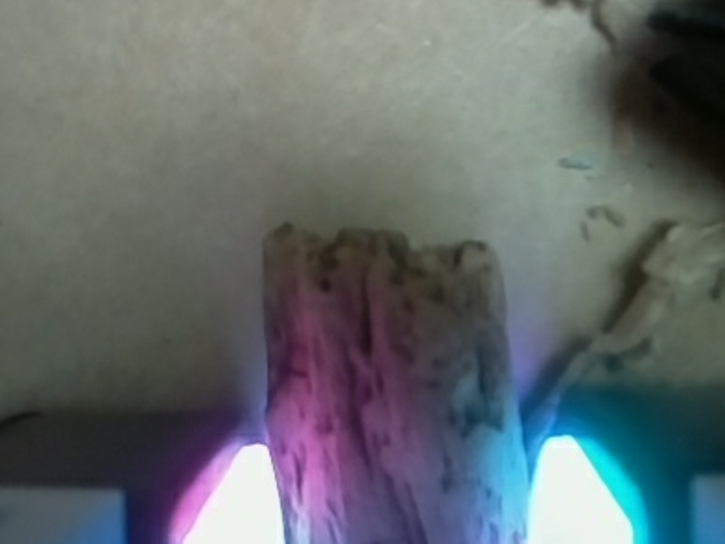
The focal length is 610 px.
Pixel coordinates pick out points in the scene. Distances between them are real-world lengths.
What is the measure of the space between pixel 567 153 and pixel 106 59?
0.151 ft

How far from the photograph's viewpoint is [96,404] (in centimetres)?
6.3

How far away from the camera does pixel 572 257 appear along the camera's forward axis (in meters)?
0.062

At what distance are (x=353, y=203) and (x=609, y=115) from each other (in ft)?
0.089

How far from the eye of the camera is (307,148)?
0.194ft

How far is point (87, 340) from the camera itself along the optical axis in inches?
2.44

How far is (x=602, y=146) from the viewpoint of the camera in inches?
2.34

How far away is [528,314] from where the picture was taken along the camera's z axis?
0.062m

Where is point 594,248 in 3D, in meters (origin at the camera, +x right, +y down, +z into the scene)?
(0.024, -0.002, 0.061)

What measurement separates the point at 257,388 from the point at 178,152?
0.082 feet

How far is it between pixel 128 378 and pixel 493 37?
1.97 inches

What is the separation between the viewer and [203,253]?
6.1cm

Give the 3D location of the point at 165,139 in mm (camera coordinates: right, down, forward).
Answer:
(-19, -13, 59)

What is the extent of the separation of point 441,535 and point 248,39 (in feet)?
0.162

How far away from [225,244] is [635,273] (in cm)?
4.2

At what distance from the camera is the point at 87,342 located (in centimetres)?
6.2

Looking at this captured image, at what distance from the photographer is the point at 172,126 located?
0.058 m

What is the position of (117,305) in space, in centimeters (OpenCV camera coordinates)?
(-2.5, 0.3, 6.1)
